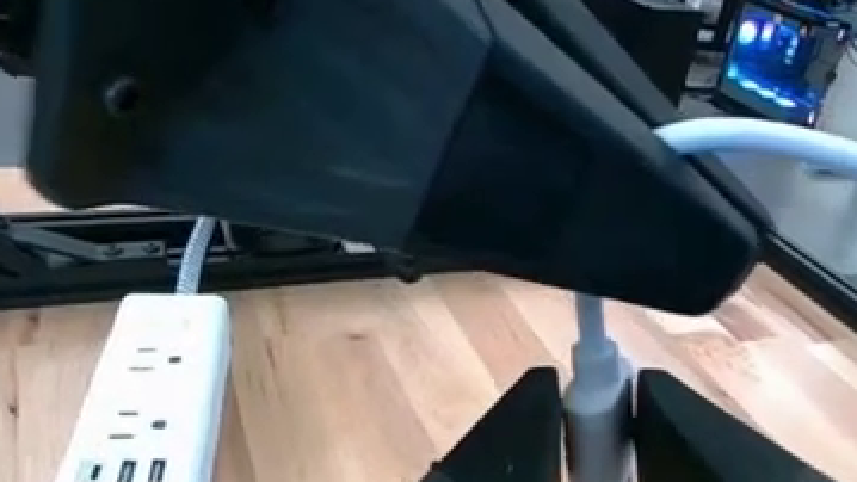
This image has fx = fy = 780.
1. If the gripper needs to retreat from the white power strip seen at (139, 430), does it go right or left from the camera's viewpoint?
Right
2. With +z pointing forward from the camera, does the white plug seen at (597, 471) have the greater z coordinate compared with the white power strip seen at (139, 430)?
No
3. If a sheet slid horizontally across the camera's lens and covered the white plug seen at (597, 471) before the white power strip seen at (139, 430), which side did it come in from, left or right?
Right
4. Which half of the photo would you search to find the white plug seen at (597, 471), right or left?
Right
